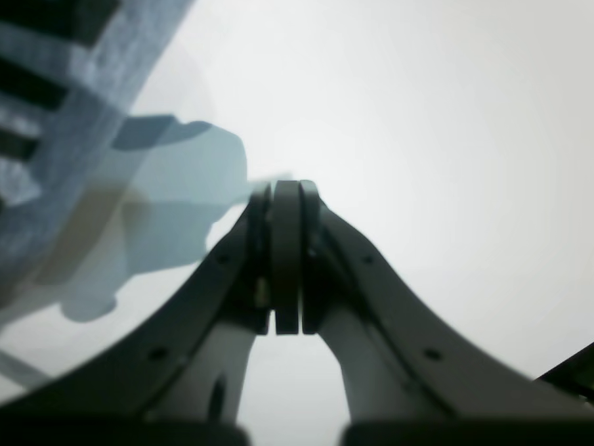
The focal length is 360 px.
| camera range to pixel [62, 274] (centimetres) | 14.1 |
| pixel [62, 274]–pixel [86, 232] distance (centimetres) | 2.2 |
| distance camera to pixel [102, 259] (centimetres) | 14.2 |
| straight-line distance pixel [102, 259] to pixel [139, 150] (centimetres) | 4.8 |
